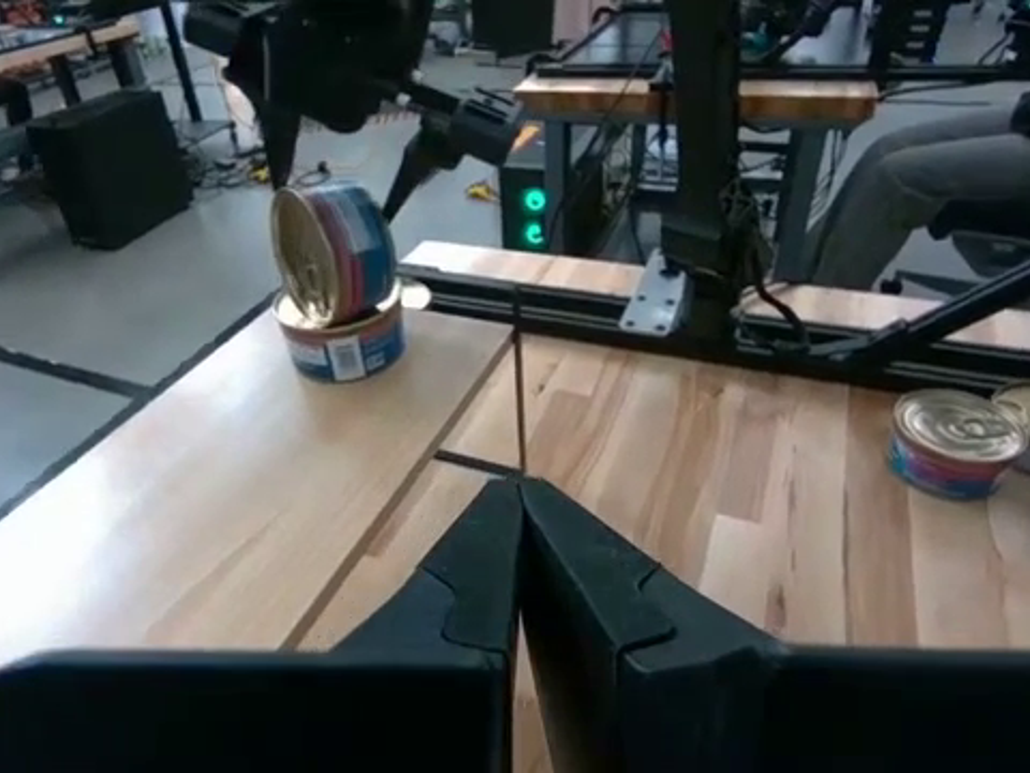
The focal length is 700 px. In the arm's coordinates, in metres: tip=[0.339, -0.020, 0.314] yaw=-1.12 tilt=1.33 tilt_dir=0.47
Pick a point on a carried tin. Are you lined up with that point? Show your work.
Carried tin: at (333, 239)
Going straight down, the gripper lands: below the image
Gap right in the image ≈ -0.090 m
Gap up in the image ≈ 0.309 m
Image right, in the arm's axes = (cos(yaw), sin(yaw)) = (cos(-1.12), sin(-1.12)) = (0.436, -0.900)
Image up, in the arm's axes = (-sin(yaw), cos(yaw)) = (0.900, 0.436)
Move = gap right × image right + gap up × image up = -0.090 × (0.436, -0.900) + 0.309 × (0.900, 0.436) = (0.239, 0.216) m
Goal = tip + move = (0.339, -0.020) + (0.239, 0.216) = (0.578, 0.196) m
Length of the move = √(0.239² + 0.216²) = 0.322 m
Lined up (within 0.02 m)? 0.322 ≥ 0.02, so no
